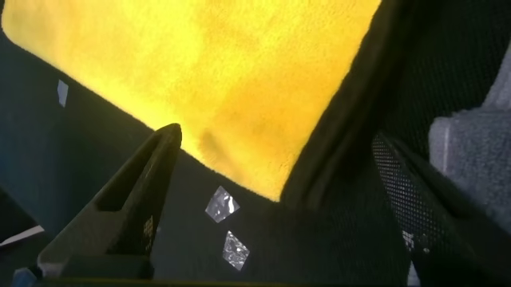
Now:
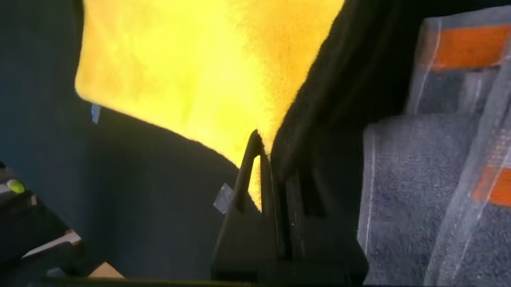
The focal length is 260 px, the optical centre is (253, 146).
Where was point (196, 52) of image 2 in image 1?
[212, 21]
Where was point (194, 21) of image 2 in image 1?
out of view
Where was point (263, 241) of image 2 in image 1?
on the gripper
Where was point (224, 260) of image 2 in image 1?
on the gripper
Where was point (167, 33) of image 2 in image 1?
out of view
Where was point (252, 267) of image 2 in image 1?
on the gripper
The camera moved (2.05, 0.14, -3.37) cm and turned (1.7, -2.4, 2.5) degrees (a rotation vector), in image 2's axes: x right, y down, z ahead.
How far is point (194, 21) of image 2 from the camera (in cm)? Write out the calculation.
In image 1: out of view, so can't triangulate
Depth ≈ 17.2 cm
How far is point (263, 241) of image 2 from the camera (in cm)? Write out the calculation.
In image 1: it moves with the camera, so can't triangulate
Depth ≈ 7.8 cm
